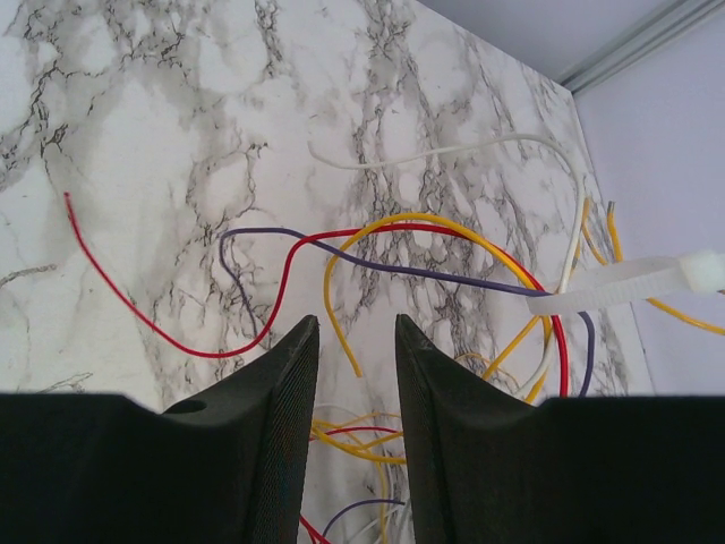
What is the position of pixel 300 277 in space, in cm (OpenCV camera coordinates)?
(-4.2, 0.2, 29.4)

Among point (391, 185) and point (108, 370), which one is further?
point (391, 185)

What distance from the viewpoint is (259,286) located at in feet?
0.903

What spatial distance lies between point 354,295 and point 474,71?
1.116ft

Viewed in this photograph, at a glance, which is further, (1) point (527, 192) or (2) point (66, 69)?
(1) point (527, 192)

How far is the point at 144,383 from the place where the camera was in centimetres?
22.3

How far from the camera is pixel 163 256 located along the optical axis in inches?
9.75

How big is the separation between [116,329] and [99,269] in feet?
0.107

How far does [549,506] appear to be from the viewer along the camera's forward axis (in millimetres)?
34

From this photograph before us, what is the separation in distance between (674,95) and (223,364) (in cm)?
65.2

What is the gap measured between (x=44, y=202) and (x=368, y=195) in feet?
0.692

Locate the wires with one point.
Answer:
[368,230]

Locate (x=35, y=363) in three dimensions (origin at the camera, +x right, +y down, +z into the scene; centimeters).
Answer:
(-15.0, 4.1, 20.1)

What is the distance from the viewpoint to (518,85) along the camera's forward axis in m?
0.559

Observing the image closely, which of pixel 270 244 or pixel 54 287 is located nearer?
pixel 54 287

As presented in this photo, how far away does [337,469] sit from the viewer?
267mm

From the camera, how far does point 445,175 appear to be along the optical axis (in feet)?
1.367

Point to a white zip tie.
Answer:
(612, 283)

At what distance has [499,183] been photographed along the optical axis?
46.3 centimetres
